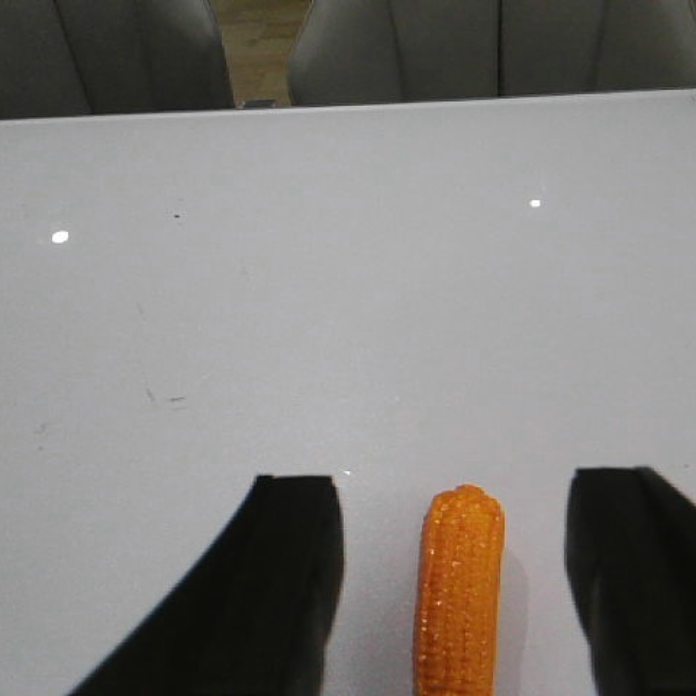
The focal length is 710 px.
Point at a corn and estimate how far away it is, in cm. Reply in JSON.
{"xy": [463, 525], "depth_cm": 38.0}
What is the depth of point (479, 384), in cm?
49.9
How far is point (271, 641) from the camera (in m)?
0.081
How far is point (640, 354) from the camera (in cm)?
50.7
